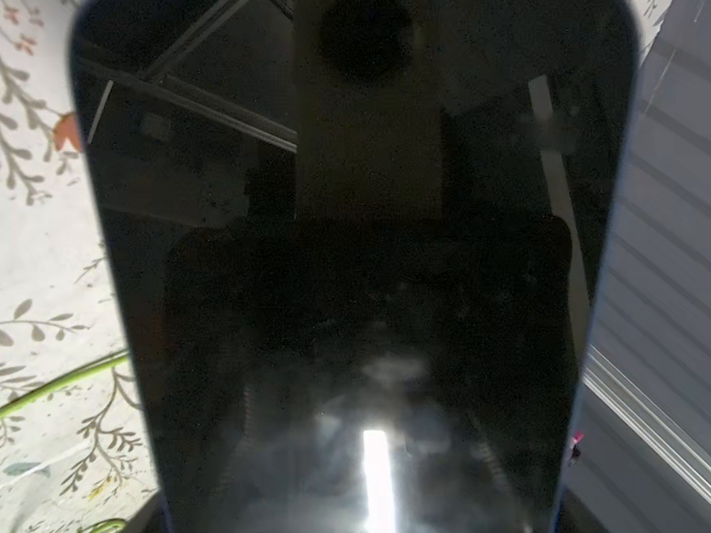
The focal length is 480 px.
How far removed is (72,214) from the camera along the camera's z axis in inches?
5.00

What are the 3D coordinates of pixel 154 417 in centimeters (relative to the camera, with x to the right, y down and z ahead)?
(-3.0, 2.1, 7.2)

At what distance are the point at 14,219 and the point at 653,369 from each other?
0.740 m

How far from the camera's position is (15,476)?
0.185 m

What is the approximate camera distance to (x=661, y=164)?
17.72 inches

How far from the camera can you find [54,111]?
0.107m

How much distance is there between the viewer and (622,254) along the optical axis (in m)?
0.568

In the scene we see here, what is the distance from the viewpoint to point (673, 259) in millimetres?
509

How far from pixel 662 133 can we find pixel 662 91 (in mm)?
40

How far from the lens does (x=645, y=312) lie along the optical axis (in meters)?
0.596

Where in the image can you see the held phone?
(354, 257)

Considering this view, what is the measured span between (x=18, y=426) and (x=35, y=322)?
4.9cm

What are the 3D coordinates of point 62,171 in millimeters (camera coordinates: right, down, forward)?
(-73, -22, 117)

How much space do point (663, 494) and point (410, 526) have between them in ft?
2.552

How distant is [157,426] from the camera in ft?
0.239
